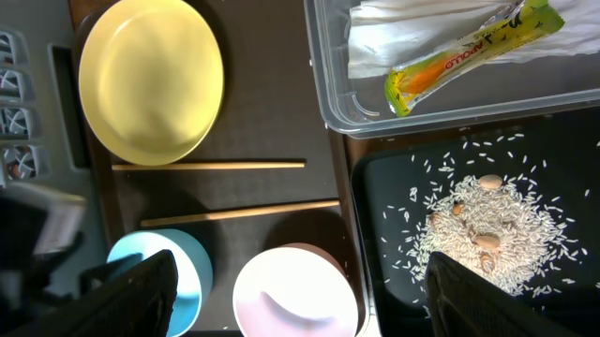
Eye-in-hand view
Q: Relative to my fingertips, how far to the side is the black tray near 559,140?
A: right by 22.5 centimetres
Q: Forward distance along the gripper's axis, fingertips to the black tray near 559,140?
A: 17.5 centimetres
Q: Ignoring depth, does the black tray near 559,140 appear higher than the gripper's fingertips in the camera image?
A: yes
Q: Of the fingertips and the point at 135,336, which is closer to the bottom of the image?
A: the point at 135,336
